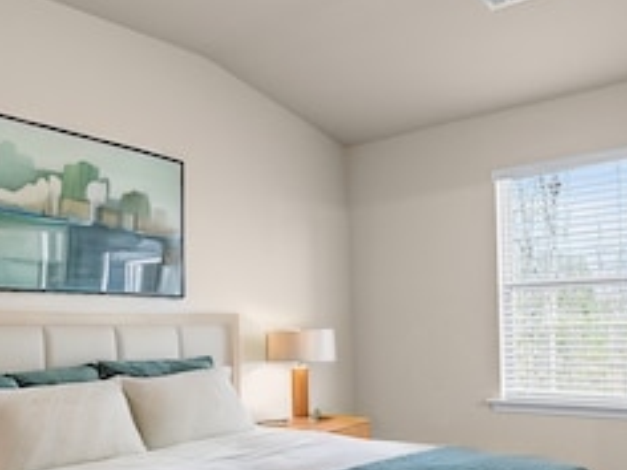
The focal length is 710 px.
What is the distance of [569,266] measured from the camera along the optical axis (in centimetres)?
458

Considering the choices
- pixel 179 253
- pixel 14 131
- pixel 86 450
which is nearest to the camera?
pixel 86 450

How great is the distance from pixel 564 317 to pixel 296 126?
2.23 metres

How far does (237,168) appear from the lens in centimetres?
460

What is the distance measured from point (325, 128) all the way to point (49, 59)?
225 centimetres

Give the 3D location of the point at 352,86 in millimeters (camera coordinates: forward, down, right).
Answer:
(4705, -914, 226)

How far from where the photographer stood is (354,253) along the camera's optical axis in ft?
18.0

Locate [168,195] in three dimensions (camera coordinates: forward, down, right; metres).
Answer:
(4.07, -0.20, -0.84)

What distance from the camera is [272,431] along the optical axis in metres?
3.50

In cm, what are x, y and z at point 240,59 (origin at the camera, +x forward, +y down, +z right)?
(448, -104, -46)

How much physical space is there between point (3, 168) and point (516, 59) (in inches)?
112

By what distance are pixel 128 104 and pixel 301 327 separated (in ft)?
6.31

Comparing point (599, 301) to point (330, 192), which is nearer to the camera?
point (599, 301)

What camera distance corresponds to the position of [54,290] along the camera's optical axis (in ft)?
11.3

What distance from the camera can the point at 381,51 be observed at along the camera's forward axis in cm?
429

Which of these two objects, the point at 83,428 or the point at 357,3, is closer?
the point at 83,428

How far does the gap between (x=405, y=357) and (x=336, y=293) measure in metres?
0.70

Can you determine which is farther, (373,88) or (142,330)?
(373,88)

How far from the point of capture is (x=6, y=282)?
10.6 feet

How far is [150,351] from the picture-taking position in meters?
3.74

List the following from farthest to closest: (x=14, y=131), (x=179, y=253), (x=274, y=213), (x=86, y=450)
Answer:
1. (x=274, y=213)
2. (x=179, y=253)
3. (x=14, y=131)
4. (x=86, y=450)

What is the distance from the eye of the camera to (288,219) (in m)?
4.96

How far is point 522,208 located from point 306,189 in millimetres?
1475
